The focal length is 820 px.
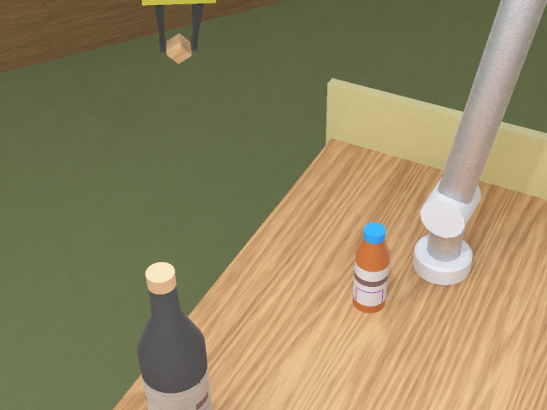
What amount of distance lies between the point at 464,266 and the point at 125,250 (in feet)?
4.697

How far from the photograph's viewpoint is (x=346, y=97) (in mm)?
1462

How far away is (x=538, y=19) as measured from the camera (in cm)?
95.6

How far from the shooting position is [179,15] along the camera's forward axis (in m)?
3.480

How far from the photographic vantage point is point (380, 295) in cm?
118.1

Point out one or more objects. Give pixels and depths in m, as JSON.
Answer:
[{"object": "bottle", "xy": [172, 349], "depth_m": 0.883}]

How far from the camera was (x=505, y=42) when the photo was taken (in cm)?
97.3

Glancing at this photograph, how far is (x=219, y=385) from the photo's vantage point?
43.50 inches

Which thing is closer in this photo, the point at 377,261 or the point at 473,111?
the point at 473,111

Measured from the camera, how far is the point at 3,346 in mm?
2183

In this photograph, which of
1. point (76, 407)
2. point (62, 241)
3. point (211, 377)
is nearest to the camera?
point (211, 377)

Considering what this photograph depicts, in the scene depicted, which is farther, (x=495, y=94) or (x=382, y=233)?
(x=382, y=233)

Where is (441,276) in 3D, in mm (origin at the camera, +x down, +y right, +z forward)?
(106, 249, 1223)

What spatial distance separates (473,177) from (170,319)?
481 millimetres

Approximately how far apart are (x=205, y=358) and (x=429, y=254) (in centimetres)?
45.2

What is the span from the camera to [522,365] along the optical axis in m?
1.122

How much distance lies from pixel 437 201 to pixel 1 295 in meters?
1.560

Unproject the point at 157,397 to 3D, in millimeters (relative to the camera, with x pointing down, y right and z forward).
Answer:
(216, -130, 924)
